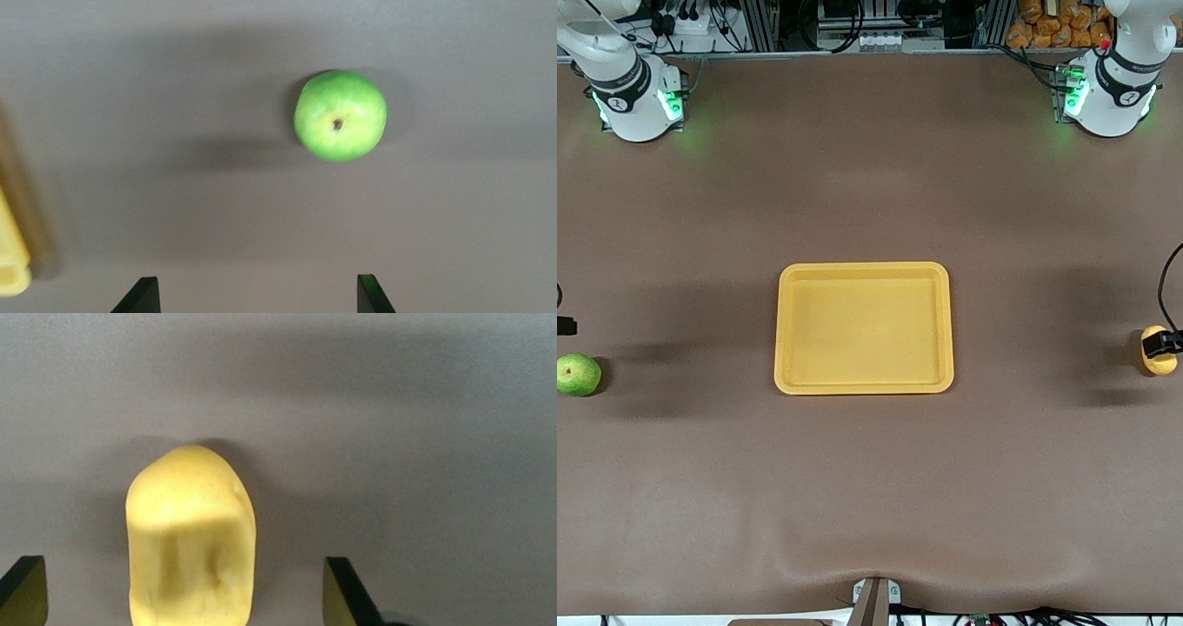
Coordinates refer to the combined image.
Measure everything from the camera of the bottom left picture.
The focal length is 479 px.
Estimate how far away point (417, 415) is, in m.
0.207
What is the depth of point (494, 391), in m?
0.204
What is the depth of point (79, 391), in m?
0.211
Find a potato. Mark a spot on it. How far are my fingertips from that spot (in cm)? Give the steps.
Where the fingertips would meet: at (185, 588), depth ≈ 16.4 cm
Potato: at (190, 566), depth ≈ 17.0 cm
Forward = object depth - fingertip depth = 17.0 - 16.4 = 0.6 cm
Right of the fingertips ≈ 0.1 cm
Down from the fingertips ≈ -0.6 cm
Straight-line distance = √(forward² + right² + down²) = √(0.6² + 0.1² + (-0.6)²) = 0.9 cm
